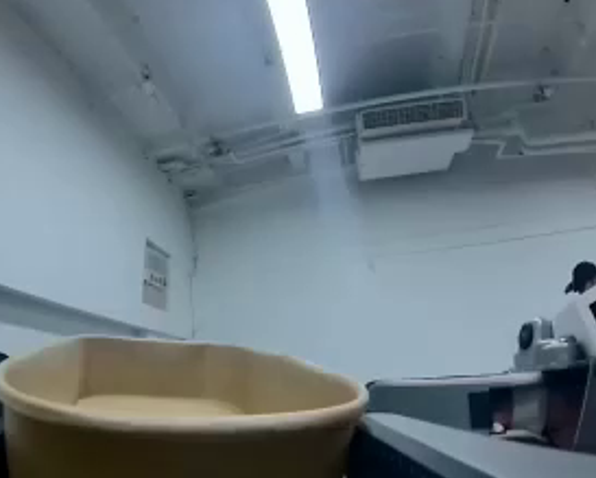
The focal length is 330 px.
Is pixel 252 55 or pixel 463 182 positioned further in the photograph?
pixel 463 182

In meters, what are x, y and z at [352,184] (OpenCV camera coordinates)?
(0.564, -0.554, 3.512)

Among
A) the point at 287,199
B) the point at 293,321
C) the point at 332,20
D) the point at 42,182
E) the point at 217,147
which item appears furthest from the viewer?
the point at 287,199

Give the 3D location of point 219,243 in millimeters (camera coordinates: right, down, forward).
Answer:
(-820, 41, 3450)

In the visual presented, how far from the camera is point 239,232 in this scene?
136.42 inches

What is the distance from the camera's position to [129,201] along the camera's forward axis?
2.379 meters

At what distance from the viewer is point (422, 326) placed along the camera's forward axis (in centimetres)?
301.5

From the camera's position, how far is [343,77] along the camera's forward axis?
2.687 meters

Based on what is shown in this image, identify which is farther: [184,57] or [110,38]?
[184,57]

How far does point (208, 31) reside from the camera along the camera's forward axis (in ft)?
6.798

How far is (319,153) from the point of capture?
354.3 cm

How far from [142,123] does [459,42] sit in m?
2.643

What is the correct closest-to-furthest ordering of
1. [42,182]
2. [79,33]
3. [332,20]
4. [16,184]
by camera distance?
1. [16,184]
2. [42,182]
3. [79,33]
4. [332,20]

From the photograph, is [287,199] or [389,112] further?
[287,199]

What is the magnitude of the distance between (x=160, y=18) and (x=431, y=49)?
2.031m

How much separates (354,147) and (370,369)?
2.117 meters

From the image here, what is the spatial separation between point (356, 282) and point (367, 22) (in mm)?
2136

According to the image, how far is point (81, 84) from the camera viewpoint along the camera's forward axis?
6.306ft

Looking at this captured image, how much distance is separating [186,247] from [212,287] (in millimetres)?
507

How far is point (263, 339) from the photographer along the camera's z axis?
307.5 cm

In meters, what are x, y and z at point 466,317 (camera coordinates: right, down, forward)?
(1.544, 0.673, 3.010)

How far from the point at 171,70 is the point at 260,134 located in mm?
1017

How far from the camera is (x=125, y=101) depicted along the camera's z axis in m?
2.257
